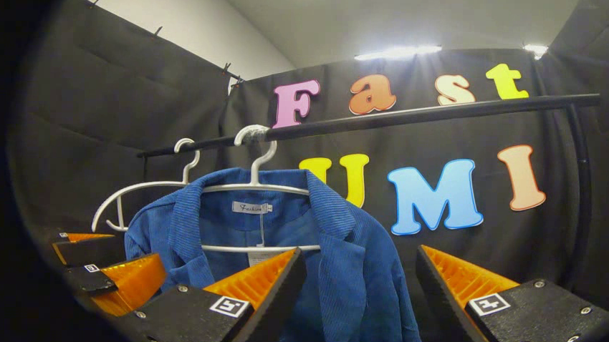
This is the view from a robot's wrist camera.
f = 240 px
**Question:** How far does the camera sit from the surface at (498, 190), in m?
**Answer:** about 0.57 metres

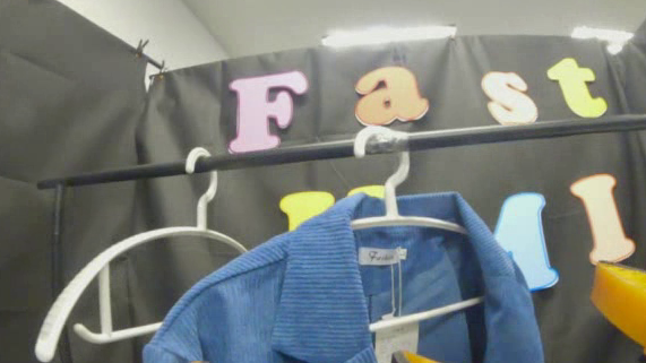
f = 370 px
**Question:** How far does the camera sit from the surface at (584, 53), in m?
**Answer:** about 1.09 metres

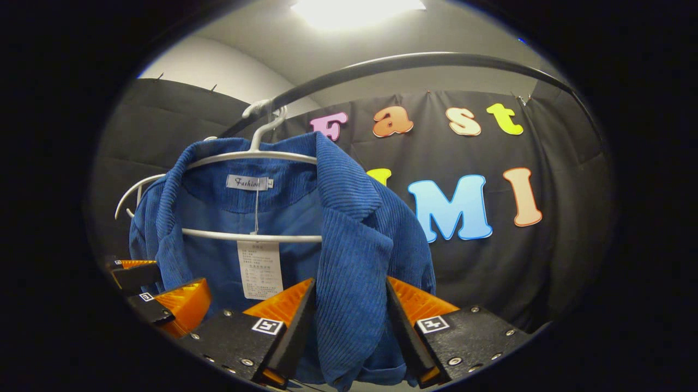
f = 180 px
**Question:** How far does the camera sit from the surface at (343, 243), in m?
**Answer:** about 0.11 metres

